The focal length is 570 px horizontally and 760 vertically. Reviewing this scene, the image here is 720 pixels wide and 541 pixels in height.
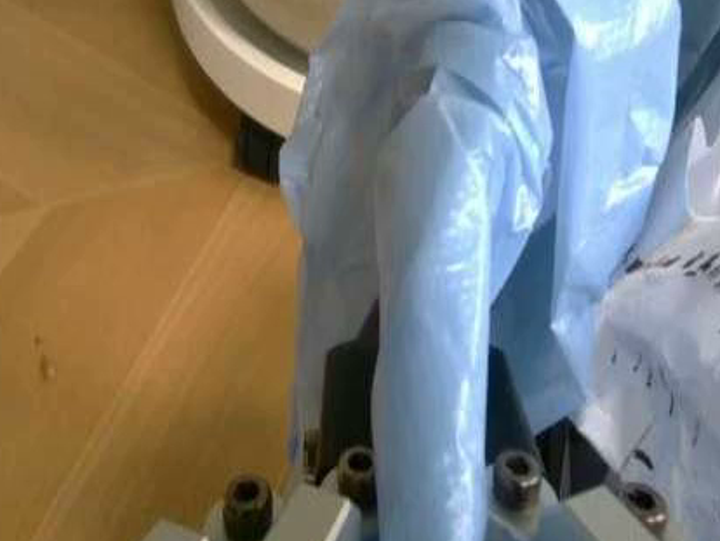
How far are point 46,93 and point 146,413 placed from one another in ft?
0.939

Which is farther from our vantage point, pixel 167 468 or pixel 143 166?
pixel 143 166

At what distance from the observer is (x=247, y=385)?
464 millimetres

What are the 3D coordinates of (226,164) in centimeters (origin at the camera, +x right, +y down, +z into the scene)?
(-12.8, -7.6, 55.6)

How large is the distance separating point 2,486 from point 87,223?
0.601 ft

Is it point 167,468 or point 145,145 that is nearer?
point 167,468

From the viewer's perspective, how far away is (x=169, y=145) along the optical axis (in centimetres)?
55.8

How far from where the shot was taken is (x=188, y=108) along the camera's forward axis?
0.581 meters

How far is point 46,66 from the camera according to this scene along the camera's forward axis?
1.918ft

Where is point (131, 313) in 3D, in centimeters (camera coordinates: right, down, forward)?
(-19.4, 2.8, 48.1)

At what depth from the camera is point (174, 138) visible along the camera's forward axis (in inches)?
22.18

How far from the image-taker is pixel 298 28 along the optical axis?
17.44 inches

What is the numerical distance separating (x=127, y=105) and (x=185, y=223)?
4.95 inches

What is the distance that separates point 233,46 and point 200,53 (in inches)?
1.84

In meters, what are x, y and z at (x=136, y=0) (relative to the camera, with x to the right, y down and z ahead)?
(-0.244, -0.219, 0.637)

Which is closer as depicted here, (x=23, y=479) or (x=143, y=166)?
(x=23, y=479)

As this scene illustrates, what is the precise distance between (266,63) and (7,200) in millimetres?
259

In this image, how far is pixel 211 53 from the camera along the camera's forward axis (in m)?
0.495

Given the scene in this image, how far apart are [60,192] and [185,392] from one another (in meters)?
0.196

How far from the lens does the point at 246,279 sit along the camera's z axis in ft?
1.661

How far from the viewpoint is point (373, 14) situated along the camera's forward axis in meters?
0.132
